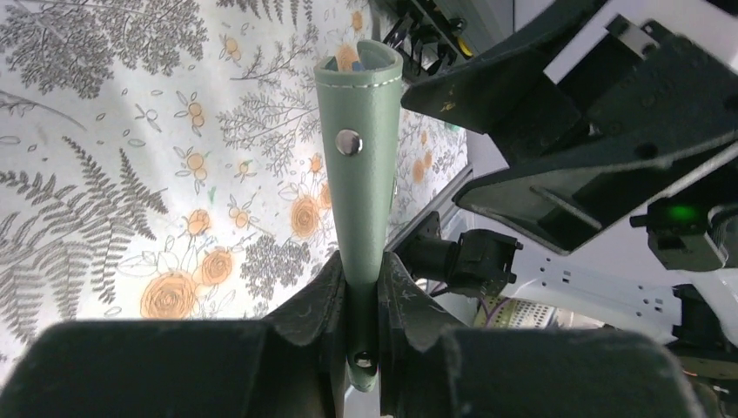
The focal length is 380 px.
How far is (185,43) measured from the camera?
9.98 inches

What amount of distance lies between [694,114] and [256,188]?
284 mm

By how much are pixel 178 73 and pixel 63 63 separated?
6.5cm

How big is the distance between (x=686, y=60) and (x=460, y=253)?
0.357 meters

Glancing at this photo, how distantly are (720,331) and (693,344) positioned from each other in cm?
3.2

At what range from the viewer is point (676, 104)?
166 mm

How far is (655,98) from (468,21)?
33.0 centimetres

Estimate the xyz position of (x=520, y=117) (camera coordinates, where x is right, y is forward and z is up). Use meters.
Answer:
(0.093, 0.232, 0.060)

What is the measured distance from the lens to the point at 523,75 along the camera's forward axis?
21.5 cm

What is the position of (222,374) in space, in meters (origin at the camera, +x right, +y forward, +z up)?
(-0.012, 0.031, -0.013)

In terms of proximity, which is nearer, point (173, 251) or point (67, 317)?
point (67, 317)

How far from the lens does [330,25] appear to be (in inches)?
14.87

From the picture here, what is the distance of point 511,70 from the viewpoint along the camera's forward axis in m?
0.210

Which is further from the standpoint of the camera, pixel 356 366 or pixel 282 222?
pixel 282 222

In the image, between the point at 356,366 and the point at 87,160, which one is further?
the point at 87,160

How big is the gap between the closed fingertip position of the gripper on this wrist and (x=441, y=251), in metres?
0.399

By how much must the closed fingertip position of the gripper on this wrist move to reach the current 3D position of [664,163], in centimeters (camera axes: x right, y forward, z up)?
(12.7, 0.8, 4.0)

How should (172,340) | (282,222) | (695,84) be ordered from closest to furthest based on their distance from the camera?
(172,340) < (695,84) < (282,222)

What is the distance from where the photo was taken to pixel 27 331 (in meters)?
0.195

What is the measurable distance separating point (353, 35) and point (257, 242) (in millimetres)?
253

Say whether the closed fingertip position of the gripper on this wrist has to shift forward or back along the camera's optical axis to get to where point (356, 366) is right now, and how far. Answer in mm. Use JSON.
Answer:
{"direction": "back", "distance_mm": 30}

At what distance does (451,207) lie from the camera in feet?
2.338

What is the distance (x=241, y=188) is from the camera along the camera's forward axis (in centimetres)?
30.4

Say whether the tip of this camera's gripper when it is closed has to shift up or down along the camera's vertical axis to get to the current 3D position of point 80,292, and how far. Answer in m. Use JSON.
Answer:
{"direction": "down", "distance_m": 0.027}

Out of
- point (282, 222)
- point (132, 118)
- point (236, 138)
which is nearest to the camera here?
point (132, 118)

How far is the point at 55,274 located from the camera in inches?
7.99

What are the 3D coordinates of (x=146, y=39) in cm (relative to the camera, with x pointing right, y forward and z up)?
(-14.0, 23.2, 10.9)
